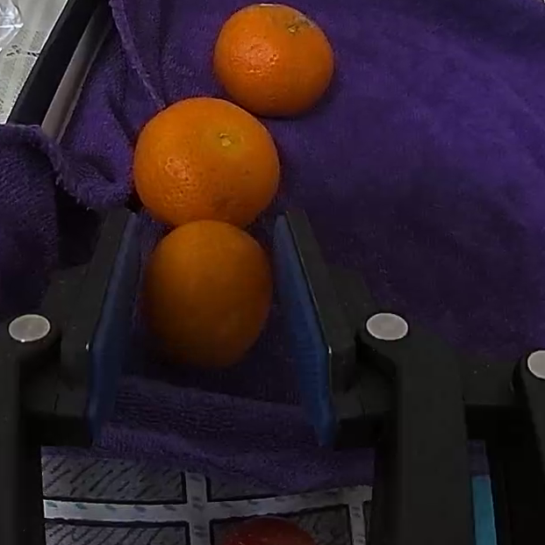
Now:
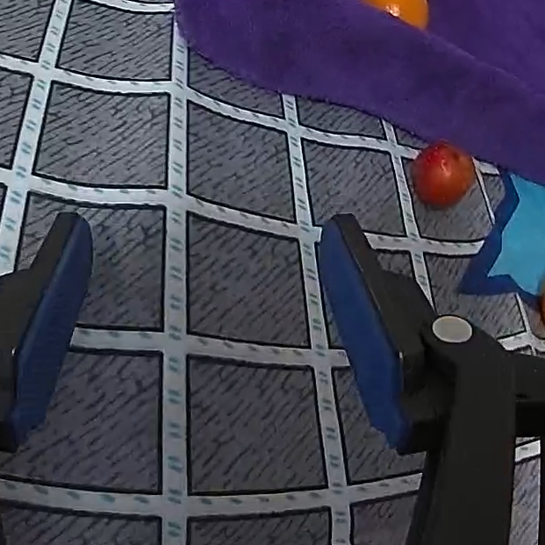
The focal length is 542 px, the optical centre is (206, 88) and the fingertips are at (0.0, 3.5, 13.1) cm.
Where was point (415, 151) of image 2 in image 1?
[238, 516]
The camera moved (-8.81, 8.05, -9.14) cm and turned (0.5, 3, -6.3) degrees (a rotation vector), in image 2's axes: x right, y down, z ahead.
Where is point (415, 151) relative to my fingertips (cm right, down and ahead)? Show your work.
Same point in image 1: (238, 516)
Lens distortion: too large to triangulate
Depth ≈ 19.5 cm
Right of the camera ≈ 8.0 cm
Down from the camera ≈ 2.4 cm
Offset = (right, down, depth) - fingertips = (8.0, 2.4, 19.5) - (0.0, 3.5, 13.1) = (8.0, -1.1, 6.4) cm
Would closing now pinch that exact spot? no
